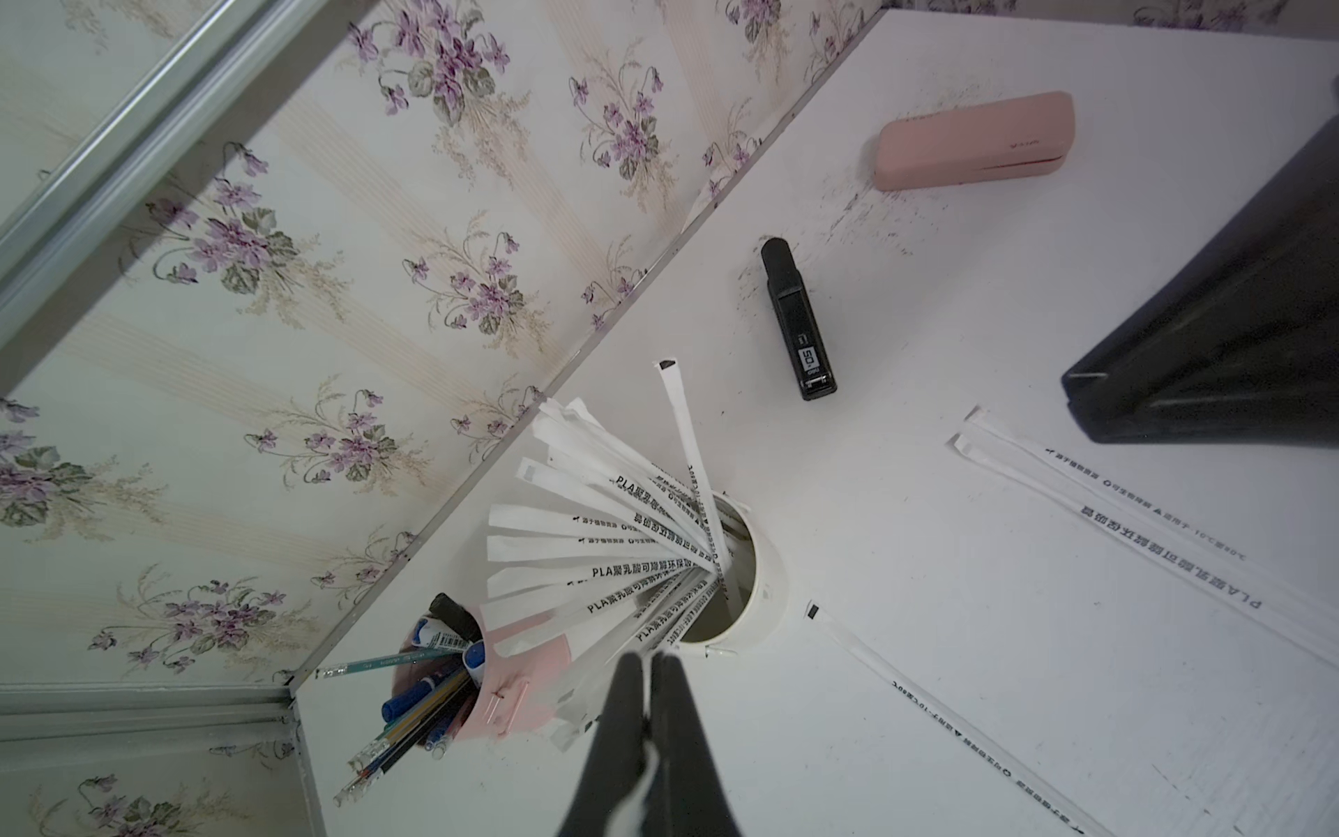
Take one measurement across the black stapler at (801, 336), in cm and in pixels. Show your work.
True span ≈ 15.4 cm
Edge pixels: (770, 238), (821, 397)
Apparent span = √((821 − 770)² + (397 − 238)²) = 167 px
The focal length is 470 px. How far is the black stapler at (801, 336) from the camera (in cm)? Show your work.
Distance from the camera = focal length × true span ÷ apparent span = 470 × 15.4 ÷ 167 = 43.3 cm
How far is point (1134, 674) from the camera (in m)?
0.290
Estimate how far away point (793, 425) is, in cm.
44.4
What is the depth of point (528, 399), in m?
0.614
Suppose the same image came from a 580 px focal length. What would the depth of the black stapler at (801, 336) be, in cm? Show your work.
Distance from the camera = focal length × true span ÷ apparent span = 580 × 15.4 ÷ 167 = 53.5 cm
